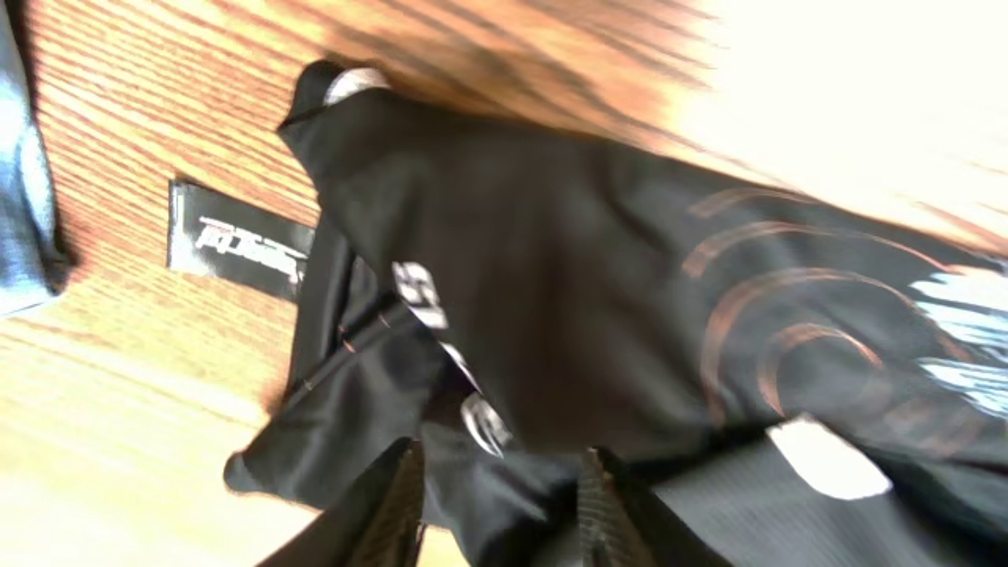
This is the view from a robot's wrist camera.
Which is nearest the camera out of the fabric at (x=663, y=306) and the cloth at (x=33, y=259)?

the fabric

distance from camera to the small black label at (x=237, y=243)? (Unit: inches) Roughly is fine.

6 in

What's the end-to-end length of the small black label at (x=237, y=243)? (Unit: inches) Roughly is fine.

2 in

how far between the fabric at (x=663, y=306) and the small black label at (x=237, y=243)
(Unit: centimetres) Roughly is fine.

13 cm

